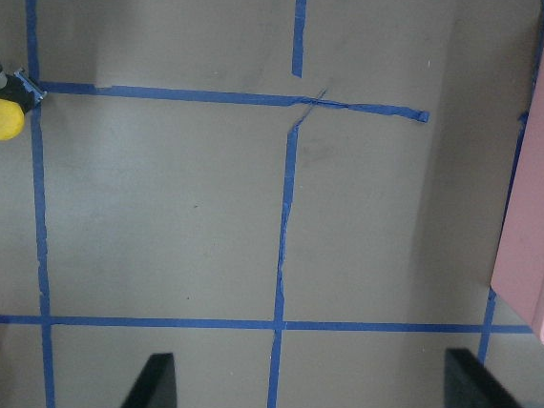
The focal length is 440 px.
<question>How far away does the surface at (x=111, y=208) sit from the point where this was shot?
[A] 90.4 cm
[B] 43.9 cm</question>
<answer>B</answer>
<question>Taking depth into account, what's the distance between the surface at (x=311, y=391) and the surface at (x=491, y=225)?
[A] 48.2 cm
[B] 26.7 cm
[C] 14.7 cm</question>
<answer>B</answer>
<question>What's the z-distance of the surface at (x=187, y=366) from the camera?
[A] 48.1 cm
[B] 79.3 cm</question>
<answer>A</answer>
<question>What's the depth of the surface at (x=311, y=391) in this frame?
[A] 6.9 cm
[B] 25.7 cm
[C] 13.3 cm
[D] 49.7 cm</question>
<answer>D</answer>
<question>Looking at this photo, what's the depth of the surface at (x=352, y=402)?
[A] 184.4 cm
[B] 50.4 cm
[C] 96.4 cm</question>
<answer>B</answer>
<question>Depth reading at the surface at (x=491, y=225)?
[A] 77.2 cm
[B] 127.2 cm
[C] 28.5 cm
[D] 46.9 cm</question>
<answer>D</answer>
